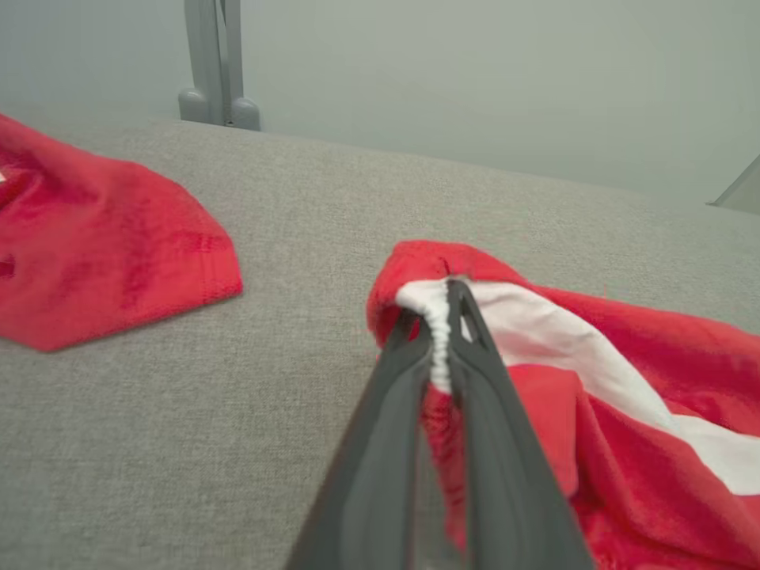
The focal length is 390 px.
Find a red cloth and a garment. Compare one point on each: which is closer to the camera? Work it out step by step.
Red cloth: at (108, 250), depth: about 15.8 cm
Garment: at (699, 418), depth: about 19.8 cm
Compare the depths: 15.8 < 19.8
Closer: red cloth
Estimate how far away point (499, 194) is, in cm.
33.5
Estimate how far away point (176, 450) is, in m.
0.139
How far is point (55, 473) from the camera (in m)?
0.125
